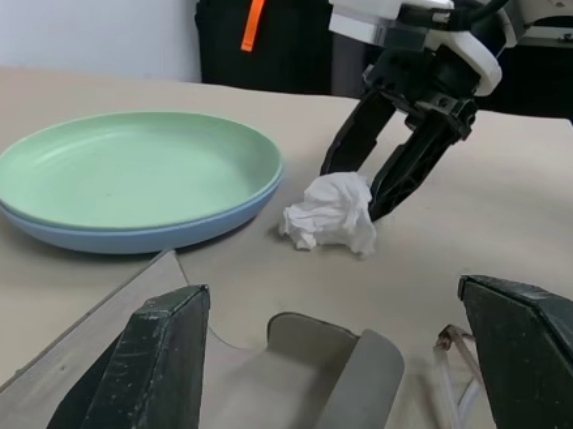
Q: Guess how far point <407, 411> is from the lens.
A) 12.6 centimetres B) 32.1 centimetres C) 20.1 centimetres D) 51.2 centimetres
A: C) 20.1 centimetres
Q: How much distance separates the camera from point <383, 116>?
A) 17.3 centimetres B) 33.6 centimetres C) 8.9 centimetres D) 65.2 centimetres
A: B) 33.6 centimetres
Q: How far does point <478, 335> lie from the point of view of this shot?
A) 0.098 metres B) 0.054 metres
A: A) 0.098 metres
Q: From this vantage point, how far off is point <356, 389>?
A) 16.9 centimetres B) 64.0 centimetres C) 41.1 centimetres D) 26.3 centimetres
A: A) 16.9 centimetres
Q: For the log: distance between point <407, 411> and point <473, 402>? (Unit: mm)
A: 27 millimetres.
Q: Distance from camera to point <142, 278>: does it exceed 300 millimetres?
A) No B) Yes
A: A) No
